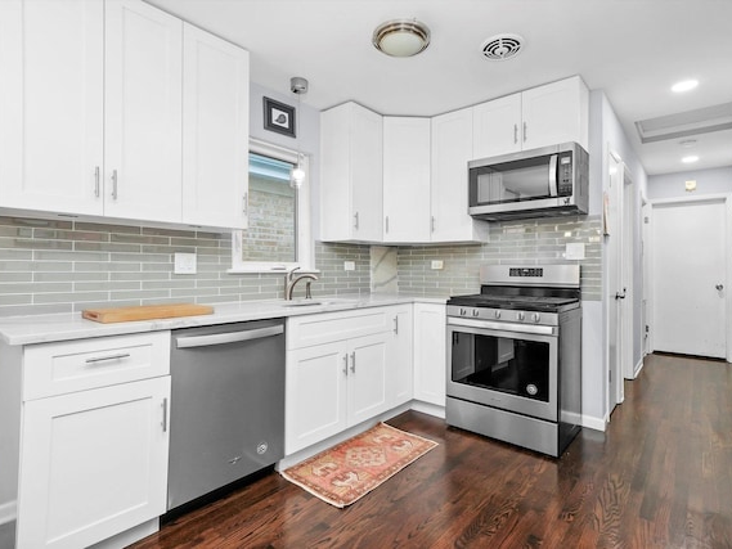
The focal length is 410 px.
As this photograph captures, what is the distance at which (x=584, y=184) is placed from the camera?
280cm

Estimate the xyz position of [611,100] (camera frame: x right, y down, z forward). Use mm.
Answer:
(1852, -1308, 3072)

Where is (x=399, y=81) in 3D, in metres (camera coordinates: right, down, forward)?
(0.23, -1.32, 2.83)

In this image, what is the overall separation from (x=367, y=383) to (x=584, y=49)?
2438 millimetres

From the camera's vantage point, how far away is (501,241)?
11.0 feet

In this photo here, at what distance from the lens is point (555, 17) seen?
2082mm

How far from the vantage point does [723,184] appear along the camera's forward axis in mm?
4984

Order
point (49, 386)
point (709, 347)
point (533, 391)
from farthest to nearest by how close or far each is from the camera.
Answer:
1. point (709, 347)
2. point (533, 391)
3. point (49, 386)

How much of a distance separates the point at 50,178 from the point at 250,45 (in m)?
1.29

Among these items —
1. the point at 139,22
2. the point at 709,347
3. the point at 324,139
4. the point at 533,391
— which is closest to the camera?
the point at 139,22

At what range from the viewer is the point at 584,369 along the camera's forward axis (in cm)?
292

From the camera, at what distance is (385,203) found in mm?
3419

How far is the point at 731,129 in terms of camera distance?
3.67 metres

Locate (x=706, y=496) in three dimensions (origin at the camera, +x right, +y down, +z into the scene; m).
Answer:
(1.69, 1.10, 2.01)

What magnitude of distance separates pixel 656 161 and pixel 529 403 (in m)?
3.90

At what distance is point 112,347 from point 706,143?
5300 mm

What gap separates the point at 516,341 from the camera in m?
2.62

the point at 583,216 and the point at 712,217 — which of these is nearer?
the point at 583,216

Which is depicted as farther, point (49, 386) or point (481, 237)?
point (481, 237)

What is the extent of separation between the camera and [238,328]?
2.02 m

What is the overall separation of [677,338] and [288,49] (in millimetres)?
5727

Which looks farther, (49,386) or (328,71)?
(328,71)

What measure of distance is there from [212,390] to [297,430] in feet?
2.03
